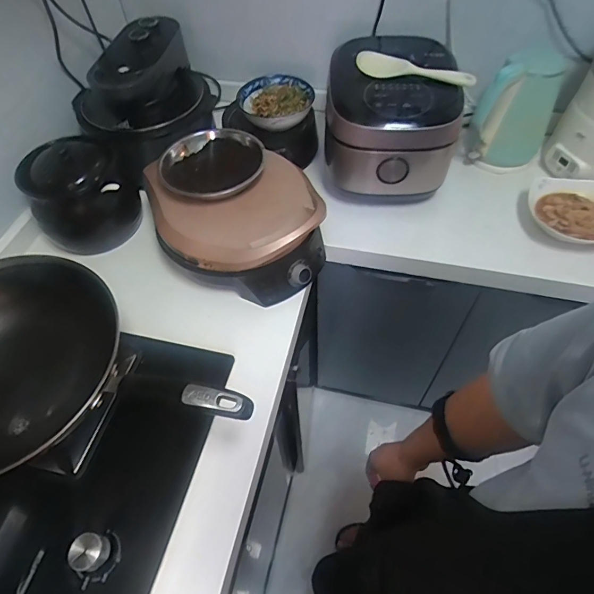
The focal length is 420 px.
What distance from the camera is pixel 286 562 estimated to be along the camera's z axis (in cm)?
119.7

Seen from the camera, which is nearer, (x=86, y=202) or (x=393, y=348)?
(x=86, y=202)

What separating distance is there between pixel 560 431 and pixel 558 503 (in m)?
0.045

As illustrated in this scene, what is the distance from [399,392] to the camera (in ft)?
4.651

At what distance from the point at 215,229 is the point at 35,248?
402 millimetres

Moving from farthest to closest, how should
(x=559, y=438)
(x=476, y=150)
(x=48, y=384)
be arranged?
(x=476, y=150)
(x=48, y=384)
(x=559, y=438)

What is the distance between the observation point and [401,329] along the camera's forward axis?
112.1 cm

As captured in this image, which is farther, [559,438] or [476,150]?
[476,150]

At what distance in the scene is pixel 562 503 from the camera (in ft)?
0.785

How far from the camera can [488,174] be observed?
92.0 cm

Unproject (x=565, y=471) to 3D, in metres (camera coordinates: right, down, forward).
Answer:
(0.158, 0.103, 0.247)

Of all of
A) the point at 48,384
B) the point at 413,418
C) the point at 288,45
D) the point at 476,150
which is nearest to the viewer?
the point at 48,384

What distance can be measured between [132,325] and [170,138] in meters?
0.411

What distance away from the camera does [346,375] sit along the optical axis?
1.412 metres

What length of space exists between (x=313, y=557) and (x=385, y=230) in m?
0.954

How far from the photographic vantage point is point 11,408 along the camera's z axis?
0.576m

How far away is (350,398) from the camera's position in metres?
1.464

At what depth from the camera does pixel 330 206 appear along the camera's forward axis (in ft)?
3.052

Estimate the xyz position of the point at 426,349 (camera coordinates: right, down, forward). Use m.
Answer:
(0.365, 0.147, 1.179)

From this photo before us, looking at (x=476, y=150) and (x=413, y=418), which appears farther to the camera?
(x=413, y=418)

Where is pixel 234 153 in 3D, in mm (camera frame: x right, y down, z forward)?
(-113, -261, 761)

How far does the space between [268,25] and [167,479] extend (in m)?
1.169

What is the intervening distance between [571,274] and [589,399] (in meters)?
0.804
